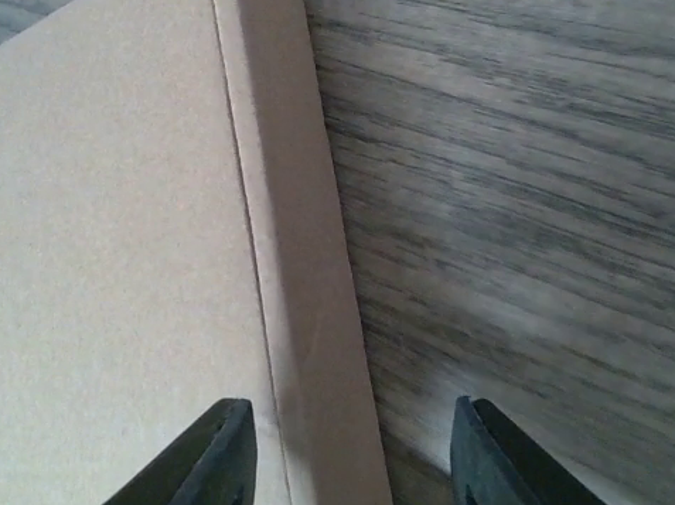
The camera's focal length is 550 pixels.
From the lens, the point at (74, 94) is about 13 cm away.
A straight line from the point at (476, 446) to the point at (287, 123) would be 7 cm long.
From where the picture was taken, the point at (287, 123) is about 12 cm away.
The camera's distance to the point at (43, 303) comes out to 13 cm.
The distance from the camera to the point at (108, 193) is 12 cm.
